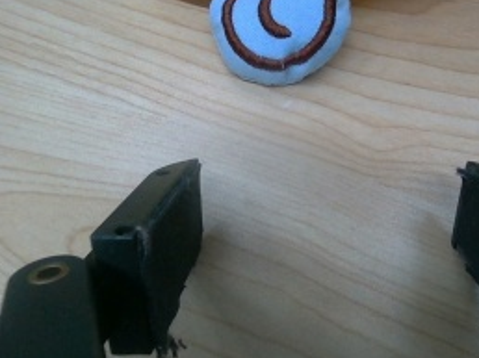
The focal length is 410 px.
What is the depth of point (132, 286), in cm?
6.5
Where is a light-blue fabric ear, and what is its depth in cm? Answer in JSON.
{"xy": [279, 6], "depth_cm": 11.8}
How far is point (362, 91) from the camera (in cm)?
13.1
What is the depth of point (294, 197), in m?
0.112
